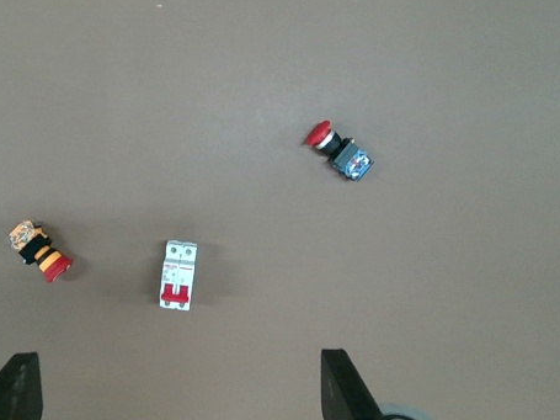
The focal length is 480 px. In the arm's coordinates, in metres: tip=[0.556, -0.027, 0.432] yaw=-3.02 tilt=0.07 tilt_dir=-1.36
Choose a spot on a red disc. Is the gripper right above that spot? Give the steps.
Red disc: pixel (323, 128)
Where the gripper would land: (202, 218)
Error right in the image ≈ 0.145 m
Error up in the image ≈ 0.107 m
Image right, in the arm's axes = (cos(yaw), sin(yaw)) = (cos(-3.02), sin(-3.02)) = (-0.993, -0.121)
Image up, in the arm's axes = (-sin(yaw), cos(yaw)) = (0.121, -0.993)
Move = error right · image right + error up · image up = 0.145 · (-0.993, -0.121) + 0.107 · (0.121, -0.993) = (-0.131, -0.124) m
Goal = tip + move = (0.556, -0.027) + (-0.131, -0.124) = (0.425, -0.151) m
Length of the move = √((-0.131)² + (-0.124)²) = 0.180 m
Lined up (within 0.02 m)? 0.180 ≥ 0.02, so no
